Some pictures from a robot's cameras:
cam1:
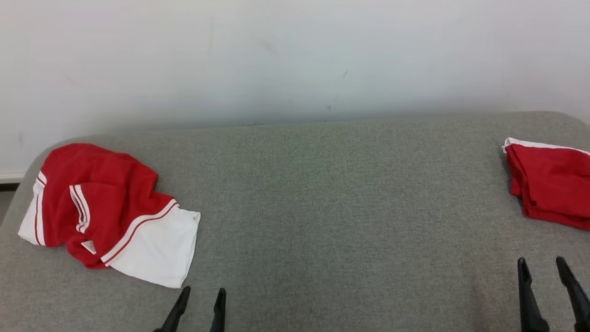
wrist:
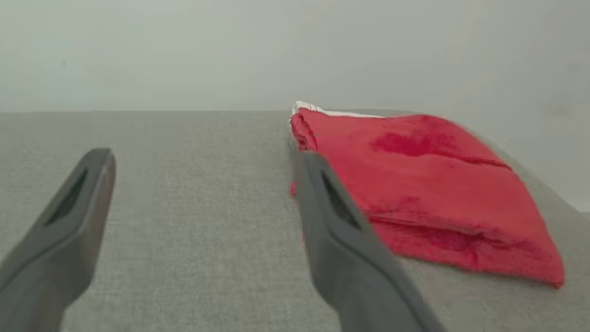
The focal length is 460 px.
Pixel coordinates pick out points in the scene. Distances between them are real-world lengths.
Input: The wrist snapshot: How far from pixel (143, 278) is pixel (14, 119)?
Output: 25.0 centimetres.
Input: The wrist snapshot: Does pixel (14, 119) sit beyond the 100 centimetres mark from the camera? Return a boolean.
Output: False
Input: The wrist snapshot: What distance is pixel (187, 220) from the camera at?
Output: 28.7 centimetres.
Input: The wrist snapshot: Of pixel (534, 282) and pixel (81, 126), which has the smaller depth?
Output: Pixel (534, 282).
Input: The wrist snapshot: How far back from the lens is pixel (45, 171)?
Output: 31.0 centimetres.
